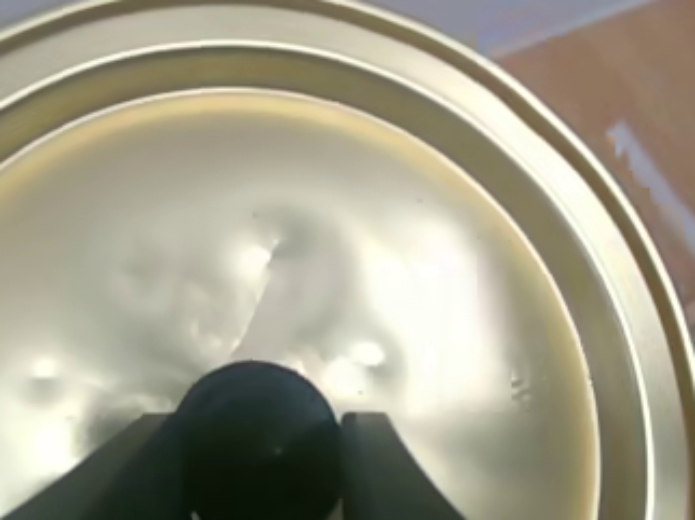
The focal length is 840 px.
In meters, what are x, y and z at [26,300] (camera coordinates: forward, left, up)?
(0.148, 0.056, -0.007)

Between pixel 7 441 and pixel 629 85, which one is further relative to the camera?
pixel 629 85

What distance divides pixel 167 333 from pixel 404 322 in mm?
43

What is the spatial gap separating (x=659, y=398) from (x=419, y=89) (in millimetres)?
72

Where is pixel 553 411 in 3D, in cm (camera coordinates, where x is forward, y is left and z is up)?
(15.7, -3.8, -2.8)

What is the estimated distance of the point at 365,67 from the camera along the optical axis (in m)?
0.156

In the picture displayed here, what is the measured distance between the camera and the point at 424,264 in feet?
0.518

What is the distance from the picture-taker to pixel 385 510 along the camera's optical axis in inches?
3.45

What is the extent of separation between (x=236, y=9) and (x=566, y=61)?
29.4cm

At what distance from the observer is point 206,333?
14.9 cm

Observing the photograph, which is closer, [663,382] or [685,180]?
[663,382]

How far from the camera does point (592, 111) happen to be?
0.401 meters

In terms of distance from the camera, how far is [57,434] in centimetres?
14.3

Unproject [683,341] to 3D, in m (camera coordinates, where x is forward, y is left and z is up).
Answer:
(0.153, -0.061, -0.015)

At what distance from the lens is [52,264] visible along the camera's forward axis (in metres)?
0.150

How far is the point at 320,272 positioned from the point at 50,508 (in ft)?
0.244

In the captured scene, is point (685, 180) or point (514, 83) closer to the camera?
point (514, 83)

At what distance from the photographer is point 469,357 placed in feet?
0.512

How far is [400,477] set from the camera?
3.87 inches

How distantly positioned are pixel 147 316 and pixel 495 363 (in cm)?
6.4
